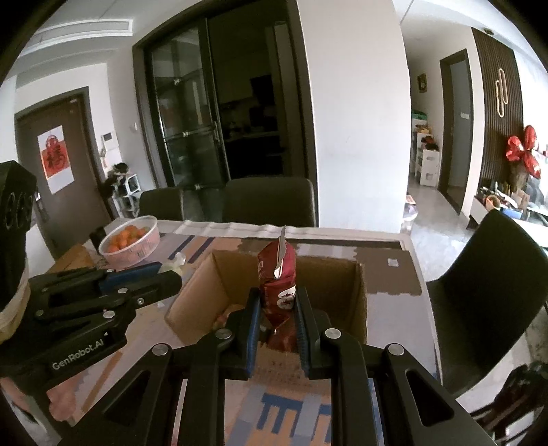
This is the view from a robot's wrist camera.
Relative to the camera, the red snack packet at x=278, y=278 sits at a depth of 10.0 centimeters.
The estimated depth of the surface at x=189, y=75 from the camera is 124.0 centimeters.
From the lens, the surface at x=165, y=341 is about 34.7 centimeters away.
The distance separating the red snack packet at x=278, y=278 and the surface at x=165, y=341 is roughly 38.7 centimeters.
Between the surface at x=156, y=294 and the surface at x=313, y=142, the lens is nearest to the surface at x=156, y=294.
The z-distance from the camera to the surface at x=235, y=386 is 27.0 centimeters.
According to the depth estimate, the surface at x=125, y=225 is 70.0 centimeters from the camera.
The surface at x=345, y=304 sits 31.6 centimeters from the camera.
